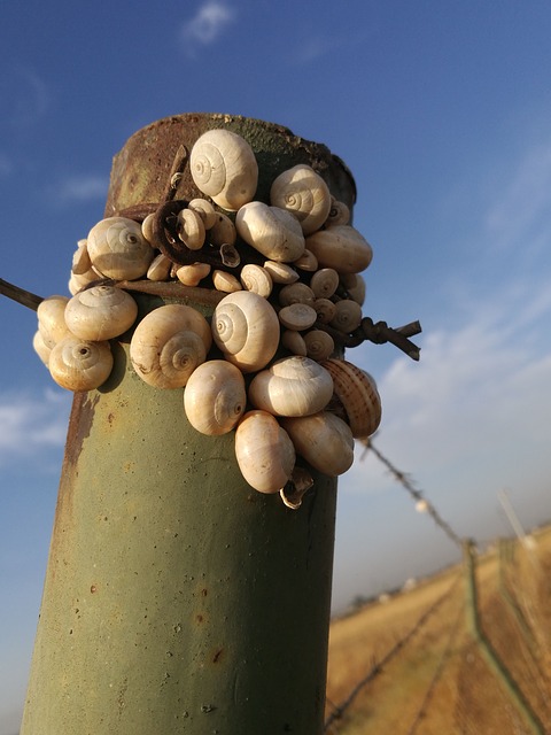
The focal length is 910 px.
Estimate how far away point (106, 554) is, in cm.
16.4
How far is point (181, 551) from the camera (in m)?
0.16
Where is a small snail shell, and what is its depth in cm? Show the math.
Position in the image: (170, 345)
Endpoints: (144, 380), (194, 309)
Span in the image = sqrt((194 - 144)^2 + (380 - 309)^2) = 87 px
Physical span: about 1.6 cm
Depth = focal length * physical span / span in the image = 910 * 1.6 / 87 = 16.7 cm
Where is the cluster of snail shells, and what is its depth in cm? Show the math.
Position in the image: (247, 323)
Endpoints: (102, 219), (378, 423)
Span in the image = sqrt((378 - 102)^2 + (423 - 219)^2) = 343 px
Physical span: about 6.7 cm
Depth = focal length * physical span / span in the image = 910 * 6.7 / 343 = 17.8 cm
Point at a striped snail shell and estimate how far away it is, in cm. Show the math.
Position in the image: (224, 168)
Endpoints: (207, 132), (241, 204)
Span in the image = sqrt((241 - 207)^2 + (204 - 132)^2) = 80 px
Physical span: about 1.6 cm
Depth = focal length * physical span / span in the image = 910 * 1.6 / 80 = 18.2 cm
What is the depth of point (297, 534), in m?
0.17
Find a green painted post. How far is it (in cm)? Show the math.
Position in the image: (181, 538)
Endpoints: (172, 730), (200, 115)
Span in the image = sqrt((200 - 172)^2 + (730 - 115)^2) = 616 px
Physical span: about 11.1 cm
Depth = focal length * physical span / span in the image = 910 * 11.1 / 616 = 16.4 cm
